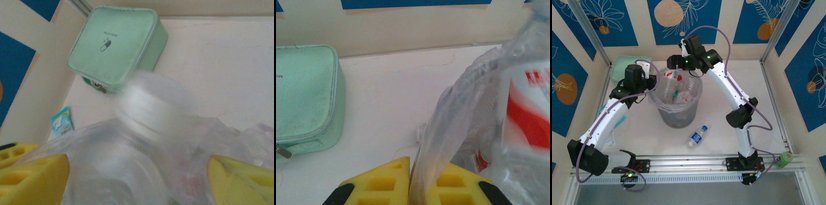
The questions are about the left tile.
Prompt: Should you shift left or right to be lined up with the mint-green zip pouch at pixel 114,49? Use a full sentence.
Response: To grasp the mint-green zip pouch at pixel 114,49, the jaws have to slide left.

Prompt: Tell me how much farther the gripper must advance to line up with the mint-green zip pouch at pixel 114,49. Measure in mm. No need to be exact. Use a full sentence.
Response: The approach-axis offset between the TCP and the mint-green zip pouch at pixel 114,49 is 393 mm.

